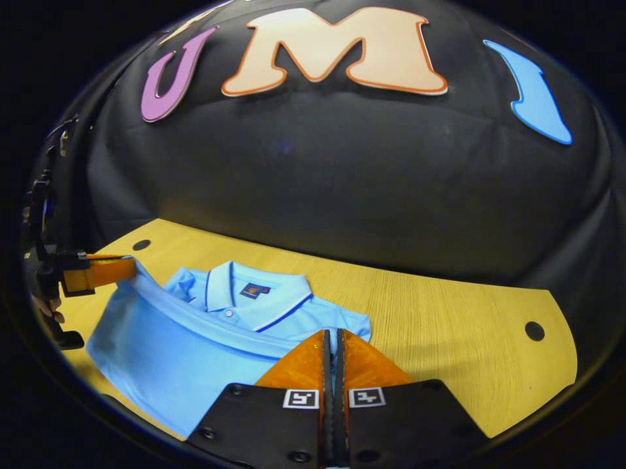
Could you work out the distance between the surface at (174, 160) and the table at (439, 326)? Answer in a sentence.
The segment joining the surface at (174, 160) and the table at (439, 326) has a length of 59 centimetres.
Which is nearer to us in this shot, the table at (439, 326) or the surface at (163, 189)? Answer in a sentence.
When the table at (439, 326) and the surface at (163, 189) are compared by distance to the camera, the closer is the table at (439, 326).
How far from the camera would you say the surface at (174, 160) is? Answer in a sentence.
The surface at (174, 160) lies at roughly 35 centimetres from the camera.
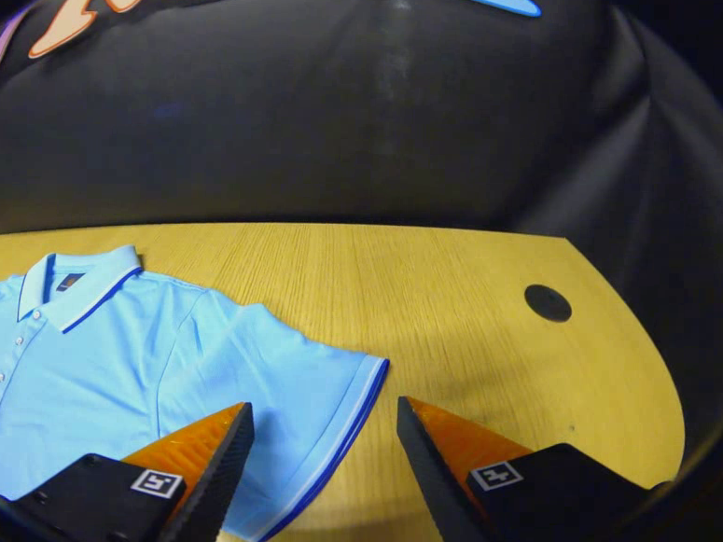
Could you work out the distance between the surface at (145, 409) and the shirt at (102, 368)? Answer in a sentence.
The segment joining the surface at (145, 409) and the shirt at (102, 368) has a length of 6 centimetres.
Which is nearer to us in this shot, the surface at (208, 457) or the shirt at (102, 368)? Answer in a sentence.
When the surface at (208, 457) and the shirt at (102, 368) are compared by distance to the camera, the closer is the surface at (208, 457).
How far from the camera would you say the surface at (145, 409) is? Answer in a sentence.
The surface at (145, 409) lies at roughly 12 centimetres from the camera.
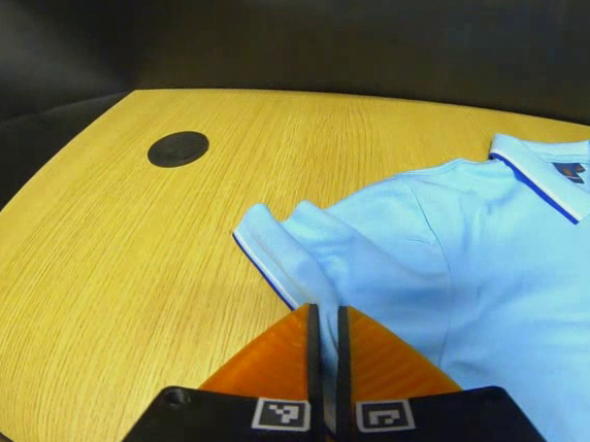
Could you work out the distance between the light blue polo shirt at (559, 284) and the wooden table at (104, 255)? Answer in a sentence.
The segment joining the light blue polo shirt at (559, 284) and the wooden table at (104, 255) has a length of 28 centimetres.
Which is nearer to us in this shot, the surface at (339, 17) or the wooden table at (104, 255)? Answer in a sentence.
When the surface at (339, 17) and the wooden table at (104, 255) are compared by distance to the camera, the closer is the wooden table at (104, 255).
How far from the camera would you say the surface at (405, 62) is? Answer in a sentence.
The surface at (405, 62) lies at roughly 28 centimetres from the camera.
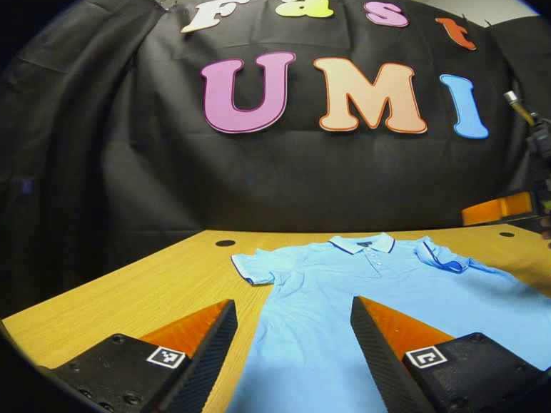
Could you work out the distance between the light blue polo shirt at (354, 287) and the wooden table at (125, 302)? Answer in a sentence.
The segment joining the light blue polo shirt at (354, 287) and the wooden table at (125, 302) has a length of 33 centimetres.
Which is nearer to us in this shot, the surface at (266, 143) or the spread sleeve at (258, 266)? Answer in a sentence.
When the surface at (266, 143) and the spread sleeve at (258, 266) are compared by distance to the camera, the closer is the spread sleeve at (258, 266).
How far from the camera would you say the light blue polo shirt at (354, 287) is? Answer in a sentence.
The light blue polo shirt at (354, 287) lies at roughly 29 centimetres from the camera.
